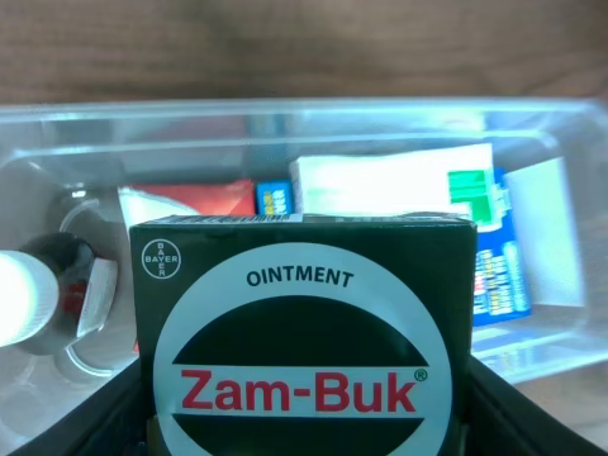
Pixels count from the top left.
Question: How far off is pixel (545, 367) from whoever took this picture?
Answer: about 19.5 centimeters

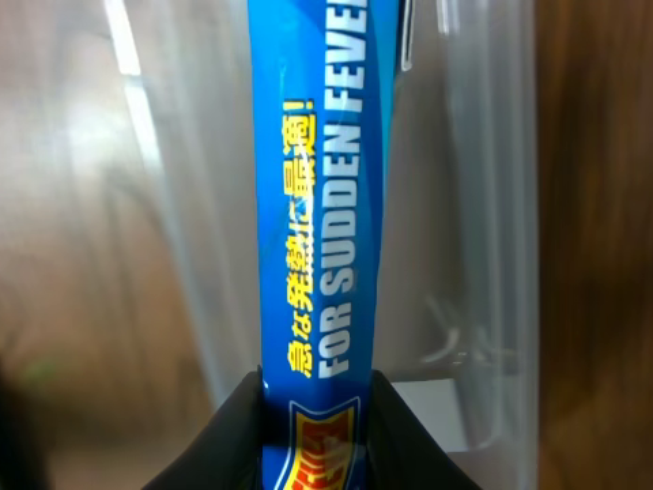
Question: How far off is pixel (59, 438) from whoever took this picture?
Answer: about 35.6 centimeters

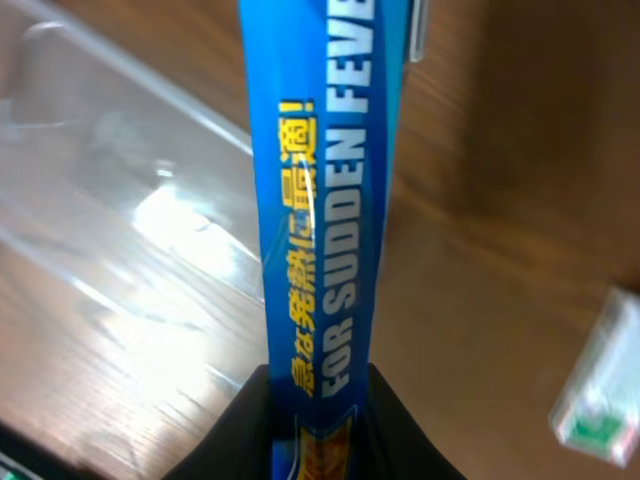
Question: How far off is pixel (624, 199) from whoever took this picture?
Answer: about 32.0 centimeters

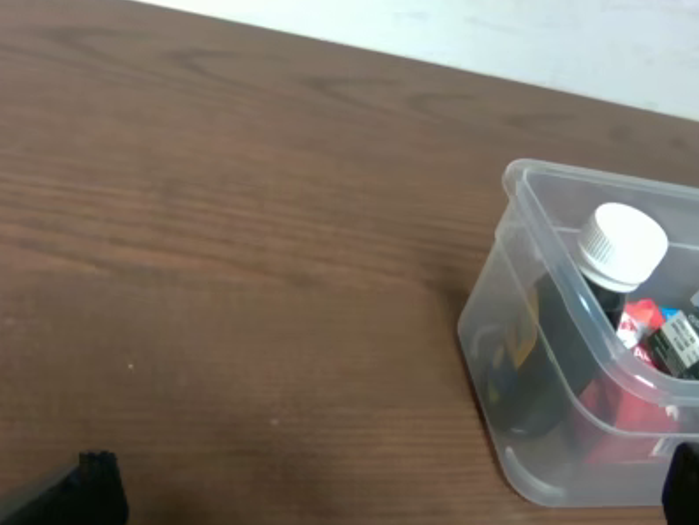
Question: How far off is pixel (632, 251) from whoever took this picture?
Answer: about 20.1 centimeters

